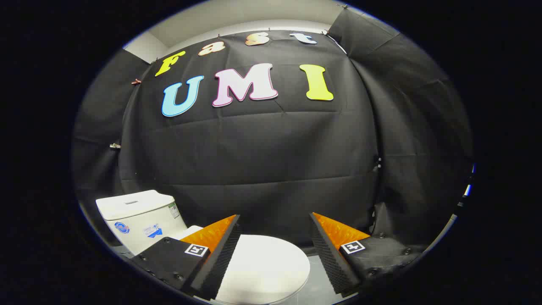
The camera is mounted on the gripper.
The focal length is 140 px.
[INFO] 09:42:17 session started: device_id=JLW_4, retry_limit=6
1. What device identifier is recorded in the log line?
The recorded device identifier is JLW_4.
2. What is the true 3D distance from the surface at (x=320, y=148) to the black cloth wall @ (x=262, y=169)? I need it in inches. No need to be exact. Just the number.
11
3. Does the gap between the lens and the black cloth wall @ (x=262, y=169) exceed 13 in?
yes
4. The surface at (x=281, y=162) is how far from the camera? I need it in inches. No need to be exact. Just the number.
24
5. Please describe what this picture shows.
A fisheye view from a gripper shows its two orange-and-black fingers before a white toilet, with a black fabric backdrop bearing colourful letters that read "Fast UMI".
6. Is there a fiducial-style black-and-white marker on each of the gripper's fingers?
Yes, there is.
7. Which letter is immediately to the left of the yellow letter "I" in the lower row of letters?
The pink letter "M".
